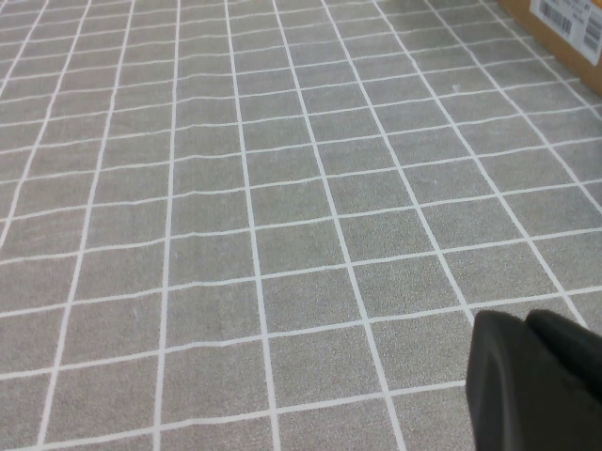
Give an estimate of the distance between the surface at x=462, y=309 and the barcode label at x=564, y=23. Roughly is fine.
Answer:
Around 31 centimetres
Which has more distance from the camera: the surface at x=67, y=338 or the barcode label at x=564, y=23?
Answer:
The barcode label at x=564, y=23
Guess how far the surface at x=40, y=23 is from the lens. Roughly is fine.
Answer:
Around 66 centimetres
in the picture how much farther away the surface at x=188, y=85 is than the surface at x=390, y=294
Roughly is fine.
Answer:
Around 20 centimetres
